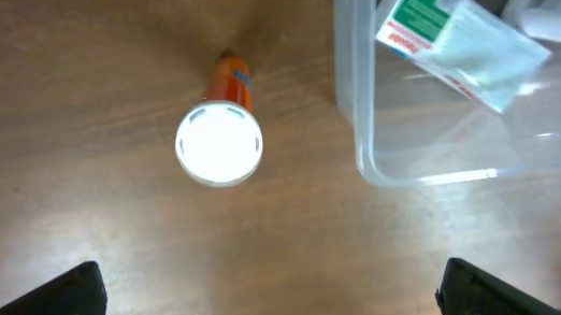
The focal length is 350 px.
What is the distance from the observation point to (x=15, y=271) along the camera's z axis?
320 millimetres

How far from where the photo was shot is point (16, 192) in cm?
28.8

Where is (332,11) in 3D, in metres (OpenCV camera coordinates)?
(0.037, -0.106, 0.251)

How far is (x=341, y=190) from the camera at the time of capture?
1.033 ft

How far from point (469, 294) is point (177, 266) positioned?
0.974 ft

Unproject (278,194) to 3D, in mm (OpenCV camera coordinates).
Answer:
(-2, 32, 310)

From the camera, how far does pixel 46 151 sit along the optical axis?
0.905 ft

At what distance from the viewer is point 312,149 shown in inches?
11.64

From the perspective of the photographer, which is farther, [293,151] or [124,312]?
[124,312]

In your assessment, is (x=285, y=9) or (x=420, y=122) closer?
(x=285, y=9)

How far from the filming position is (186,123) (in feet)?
0.444

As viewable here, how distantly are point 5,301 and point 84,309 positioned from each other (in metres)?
0.346

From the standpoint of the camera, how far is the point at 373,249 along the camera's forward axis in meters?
0.346

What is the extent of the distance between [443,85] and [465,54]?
0.049 meters

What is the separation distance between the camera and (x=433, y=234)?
34.5 cm

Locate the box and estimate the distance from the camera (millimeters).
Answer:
(447, 30), 226 millimeters

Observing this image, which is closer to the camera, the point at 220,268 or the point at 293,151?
the point at 293,151

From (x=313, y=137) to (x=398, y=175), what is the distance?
0.288 ft
